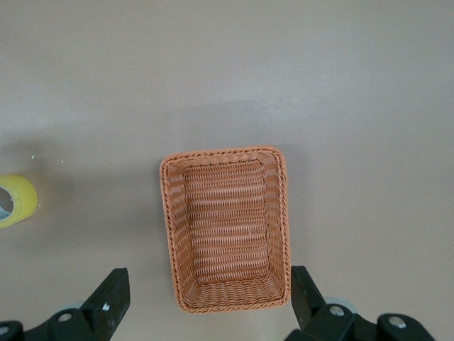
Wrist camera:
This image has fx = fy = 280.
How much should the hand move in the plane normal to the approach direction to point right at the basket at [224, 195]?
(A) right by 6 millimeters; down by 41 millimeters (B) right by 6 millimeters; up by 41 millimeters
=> (A) right by 6 millimeters; down by 41 millimeters
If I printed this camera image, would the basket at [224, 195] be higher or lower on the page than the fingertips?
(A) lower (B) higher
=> (B) higher
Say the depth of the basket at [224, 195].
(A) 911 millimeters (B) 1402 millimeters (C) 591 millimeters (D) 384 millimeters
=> (C) 591 millimeters
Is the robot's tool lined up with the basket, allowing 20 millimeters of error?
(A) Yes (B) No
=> (B) No
